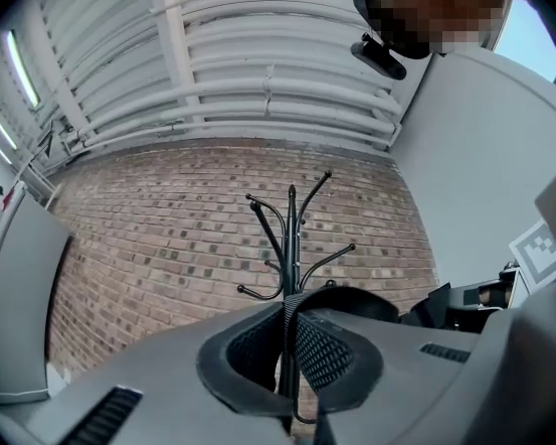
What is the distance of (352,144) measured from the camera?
1.244 metres

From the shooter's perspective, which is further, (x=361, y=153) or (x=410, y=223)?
(x=361, y=153)

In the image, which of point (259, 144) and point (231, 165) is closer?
point (231, 165)

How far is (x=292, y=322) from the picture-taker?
0.305ft

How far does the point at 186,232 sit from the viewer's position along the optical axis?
0.728 meters

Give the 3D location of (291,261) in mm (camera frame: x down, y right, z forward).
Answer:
(97, 32, 370)

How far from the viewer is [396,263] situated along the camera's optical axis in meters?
0.675

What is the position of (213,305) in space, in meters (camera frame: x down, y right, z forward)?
(0.346, -0.273, 0.562)

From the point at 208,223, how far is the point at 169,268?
299mm

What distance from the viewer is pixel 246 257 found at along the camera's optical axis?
678 millimetres

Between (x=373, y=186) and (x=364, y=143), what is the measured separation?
0.635 metres

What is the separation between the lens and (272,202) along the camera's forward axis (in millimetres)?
840

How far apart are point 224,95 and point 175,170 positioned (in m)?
0.857

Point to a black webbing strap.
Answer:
(290, 319)

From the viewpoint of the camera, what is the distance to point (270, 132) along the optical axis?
4.018ft

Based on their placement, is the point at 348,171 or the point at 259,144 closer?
the point at 348,171

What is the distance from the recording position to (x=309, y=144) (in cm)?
118.2

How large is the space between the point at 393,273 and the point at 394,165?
104.3 cm
